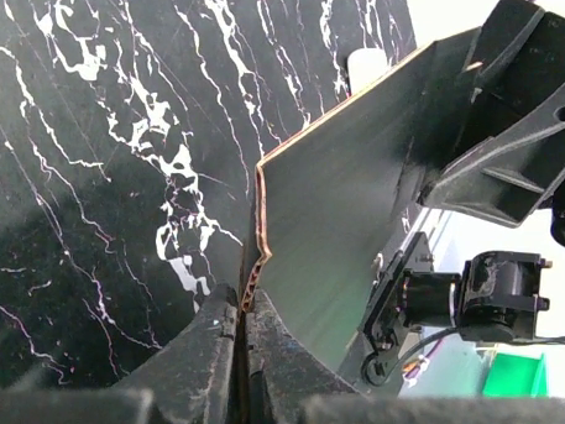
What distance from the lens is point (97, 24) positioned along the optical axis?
0.287 m

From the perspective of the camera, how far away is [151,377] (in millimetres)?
80

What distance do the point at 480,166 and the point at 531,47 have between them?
0.279ft

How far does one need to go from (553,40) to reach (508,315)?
32.3 centimetres

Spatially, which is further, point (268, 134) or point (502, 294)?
point (502, 294)

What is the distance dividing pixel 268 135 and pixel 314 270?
0.229 meters

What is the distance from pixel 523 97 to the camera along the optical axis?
29.2 cm

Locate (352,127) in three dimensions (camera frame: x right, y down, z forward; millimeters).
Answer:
(24, -29, 187)

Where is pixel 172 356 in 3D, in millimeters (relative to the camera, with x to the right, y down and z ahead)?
(-19, 24, 89)

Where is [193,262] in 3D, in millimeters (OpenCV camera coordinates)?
(-58, 33, 342)

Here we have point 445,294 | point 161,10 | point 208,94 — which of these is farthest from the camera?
point 445,294

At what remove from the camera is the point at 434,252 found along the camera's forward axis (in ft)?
2.429

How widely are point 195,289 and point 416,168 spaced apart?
0.156 meters

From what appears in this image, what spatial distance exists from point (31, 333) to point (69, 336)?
22 mm

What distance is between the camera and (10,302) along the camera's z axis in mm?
236

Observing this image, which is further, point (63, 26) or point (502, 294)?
point (502, 294)

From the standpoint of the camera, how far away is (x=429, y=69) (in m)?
0.233

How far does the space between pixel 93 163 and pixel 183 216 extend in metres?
0.073

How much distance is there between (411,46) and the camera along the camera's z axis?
0.711 m

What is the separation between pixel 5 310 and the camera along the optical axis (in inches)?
9.22

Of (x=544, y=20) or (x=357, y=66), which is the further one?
(x=357, y=66)

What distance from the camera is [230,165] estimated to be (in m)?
0.379

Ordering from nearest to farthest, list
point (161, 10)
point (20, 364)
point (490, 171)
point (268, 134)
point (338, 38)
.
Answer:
point (20, 364)
point (490, 171)
point (161, 10)
point (268, 134)
point (338, 38)
